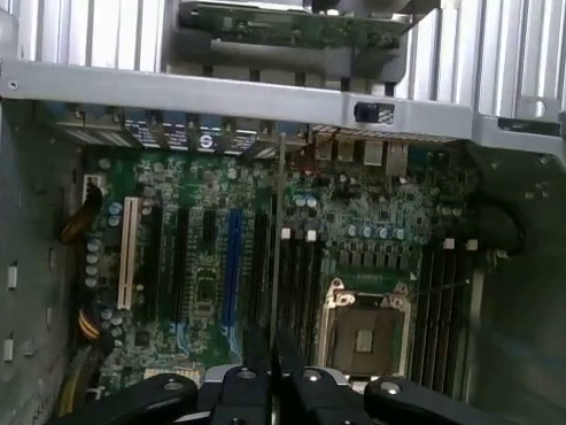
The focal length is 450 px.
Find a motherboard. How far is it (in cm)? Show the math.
Location: (188, 236)
Edge pixels: (82, 271), (421, 250)
Apparent size = sqrt((421 - 82)^2 + (271 - 250)^2) = 340 px
Physical size: about 27.8 cm
Distance from the camera = focal length * physical size / apparent size = 450 * 27.8 / 340 = 36.8 cm
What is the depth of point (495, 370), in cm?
35.7
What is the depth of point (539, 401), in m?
0.309
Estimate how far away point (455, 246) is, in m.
0.380
